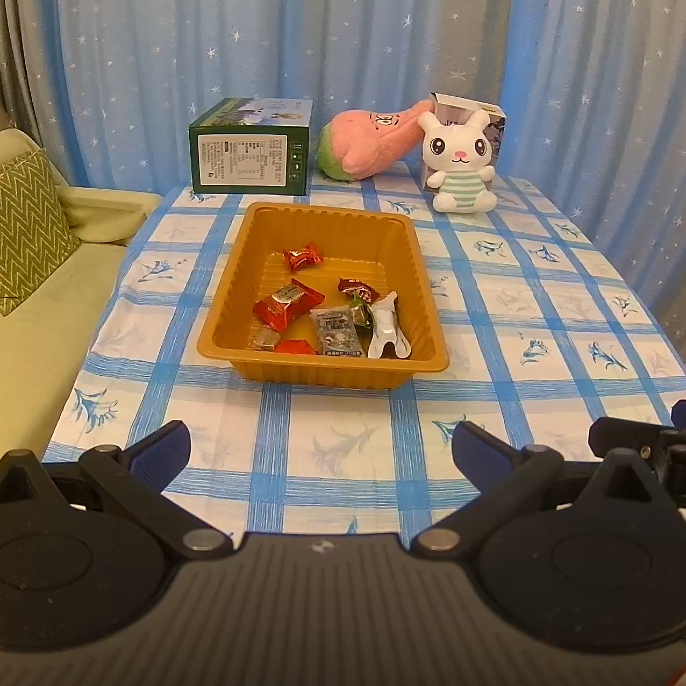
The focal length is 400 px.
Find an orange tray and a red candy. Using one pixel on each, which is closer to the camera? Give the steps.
Orange tray: at (372, 248), depth ≈ 52.9 cm
Red candy: at (292, 301), depth ≈ 42.4 cm
Depths: 42.4 < 52.9
Closer: red candy
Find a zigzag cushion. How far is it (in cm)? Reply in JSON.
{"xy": [8, 219], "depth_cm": 83.5}
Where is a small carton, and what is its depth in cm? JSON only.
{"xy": [247, 145], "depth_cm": 60.9}
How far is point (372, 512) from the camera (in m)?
0.294
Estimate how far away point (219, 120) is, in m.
0.610
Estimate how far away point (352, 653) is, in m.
0.037
